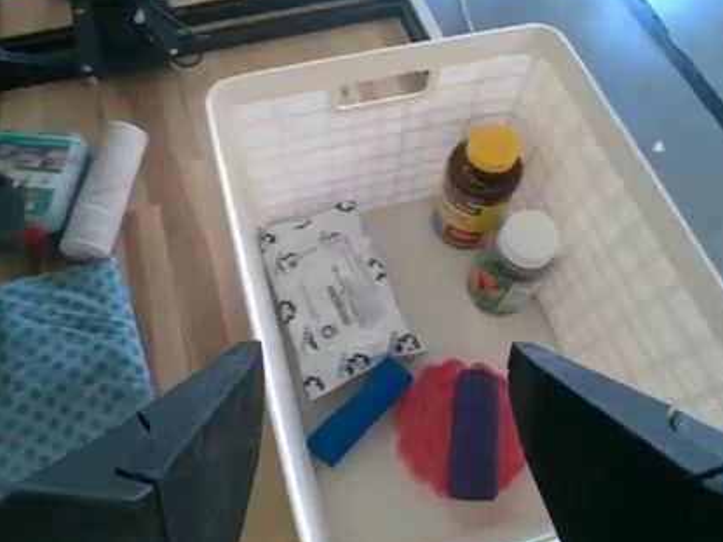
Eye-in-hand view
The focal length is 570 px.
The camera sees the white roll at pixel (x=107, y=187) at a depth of 0.599 m.
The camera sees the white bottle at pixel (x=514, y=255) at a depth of 0.498 m.
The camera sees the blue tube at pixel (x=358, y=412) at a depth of 0.514 m.
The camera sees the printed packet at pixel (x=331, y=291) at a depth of 0.539 m.
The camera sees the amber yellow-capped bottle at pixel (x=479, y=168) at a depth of 0.533 m.
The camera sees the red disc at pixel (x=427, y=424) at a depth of 0.506 m.
